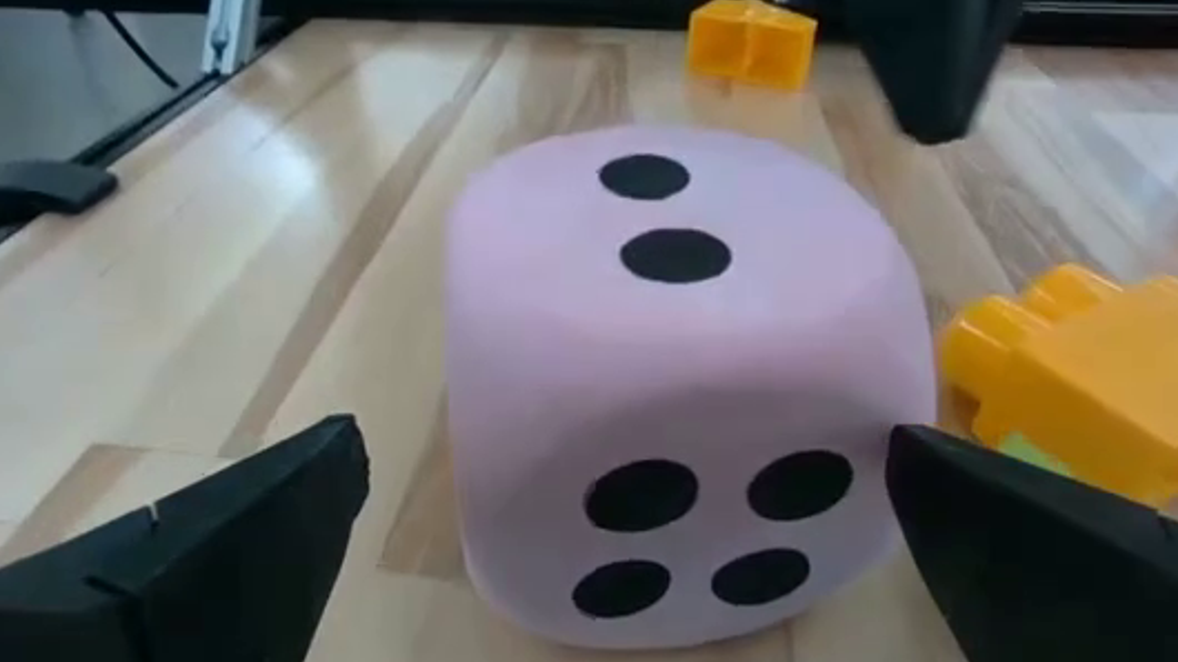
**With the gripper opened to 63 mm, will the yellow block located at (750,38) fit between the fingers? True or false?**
true

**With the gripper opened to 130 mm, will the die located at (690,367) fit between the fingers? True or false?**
true

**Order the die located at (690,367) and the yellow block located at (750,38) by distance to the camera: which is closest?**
the die

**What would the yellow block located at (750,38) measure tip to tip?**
approx. 66 mm

